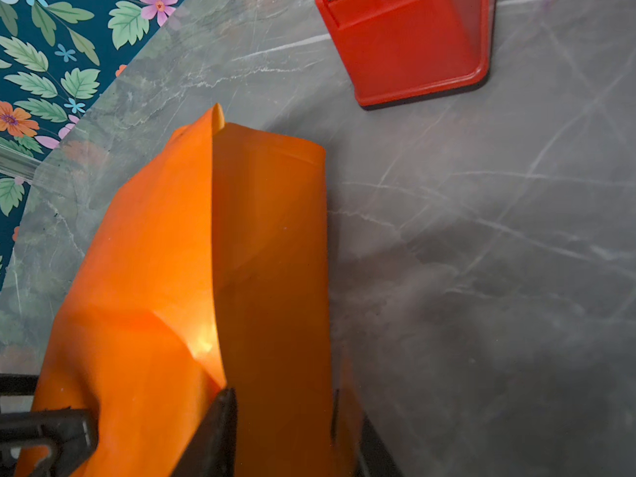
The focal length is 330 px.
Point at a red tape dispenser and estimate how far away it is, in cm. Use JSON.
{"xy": [410, 21], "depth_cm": 12.4}
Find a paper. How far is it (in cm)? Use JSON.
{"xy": [196, 265], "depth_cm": 11.2}
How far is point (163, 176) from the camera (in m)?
0.14
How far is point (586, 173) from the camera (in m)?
0.11
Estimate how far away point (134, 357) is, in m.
0.12
